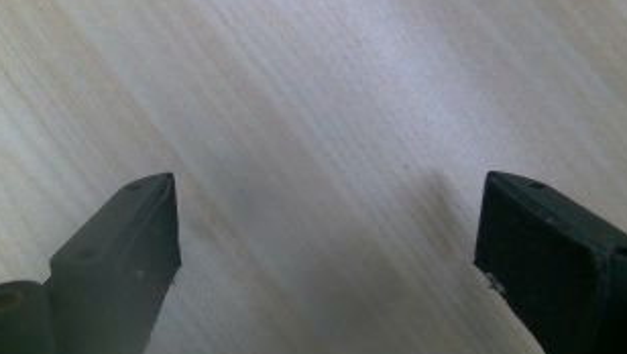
How far is it from the spot at (204,29) over to the spot at (528,247)? I need it in millimetres. -> 93
How far is it from the spot at (204,310) over to the spot at (182,267)? I need it in millimetres. -> 14
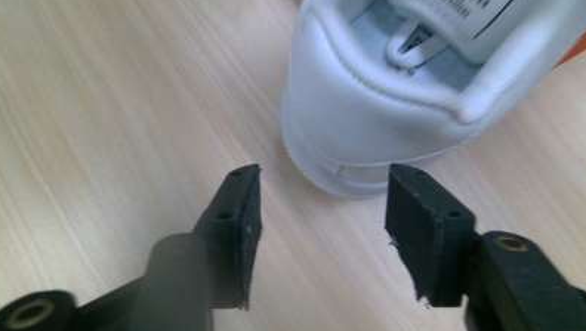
How far is it from the spot at (394,188) over to the spot at (71,8)? I need it in millimetres. -> 249
How far is it from the spot at (496,259) over to the spot at (185,176)? I need it in millimetres. -> 174
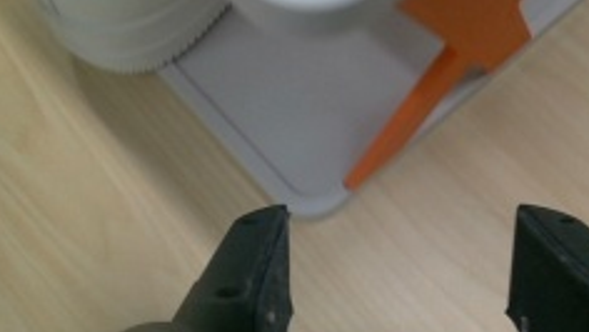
How far is it from the spot at (168,195) over to the spot at (16,131)? I need it in millimetres. -> 93
How far is it from the spot at (31,255) over to the spot at (350,188)? I need it in millimetres. -> 166
